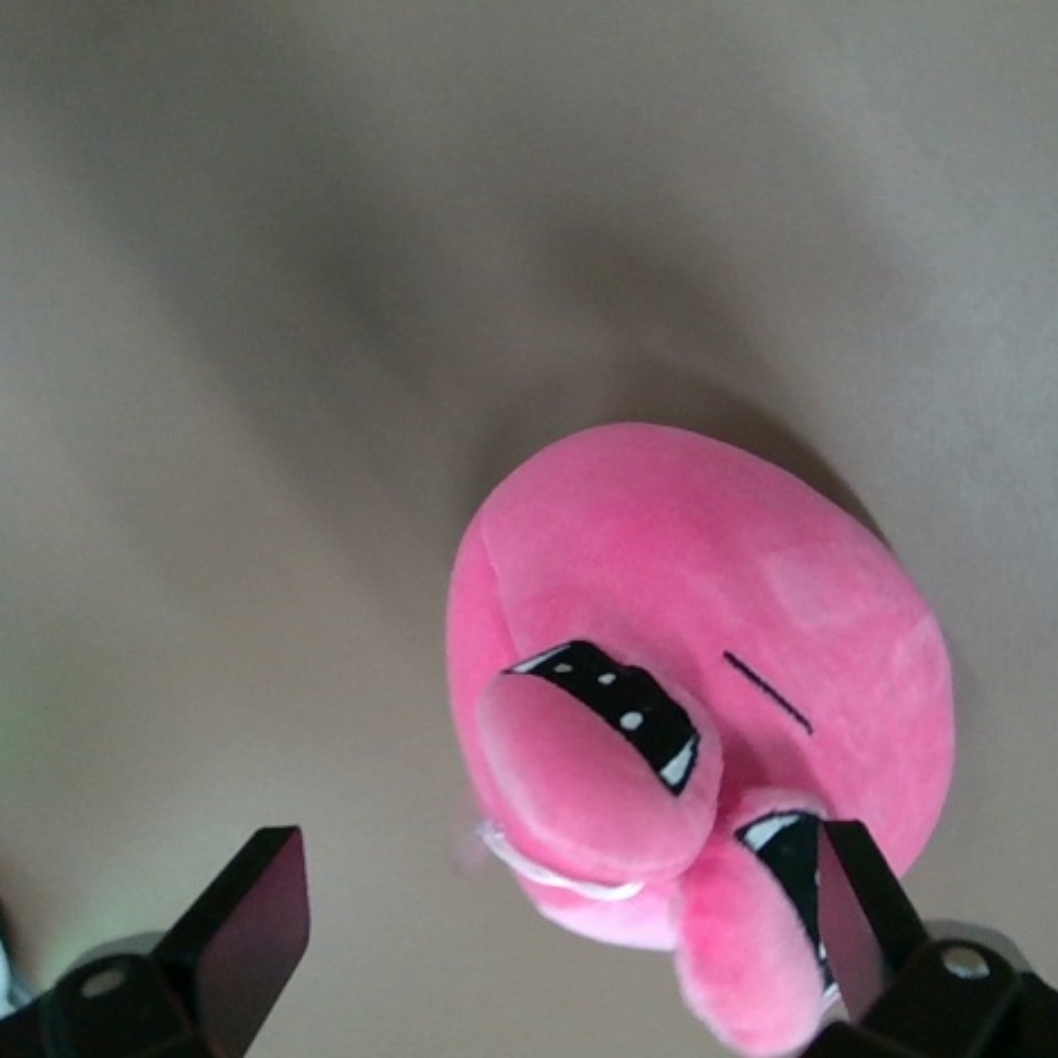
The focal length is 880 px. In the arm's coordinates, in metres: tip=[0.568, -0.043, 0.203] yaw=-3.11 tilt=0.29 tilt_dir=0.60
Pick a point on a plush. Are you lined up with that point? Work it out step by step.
Plush: at (698, 664)
Where the gripper would land: (597, 768)
Offset right in the image ≈ 0.013 m
Offset up in the image ≈ 0.000 m
Image right, in the arm's axes = (cos(yaw), sin(yaw)) = (cos(-3.11), sin(-3.11)) = (-1.000, -0.032)
Image up, in the arm's axes = (-sin(yaw), cos(yaw)) = (0.032, -1.000)
Move = offset right × image right + offset up × image up = 0.013 × (-1.000, -0.032) + 0.000 × (0.032, -1.000) = (-0.013, 0.000) m
Target = tip + move = (0.568, -0.043) + (-0.013, 0.000) = (0.555, -0.043) m
Length of the move = √((-0.013)² + 0.000²) = 0.013 m
Lined up (within 0.02 m)? 0.013 < 0.02, so yes
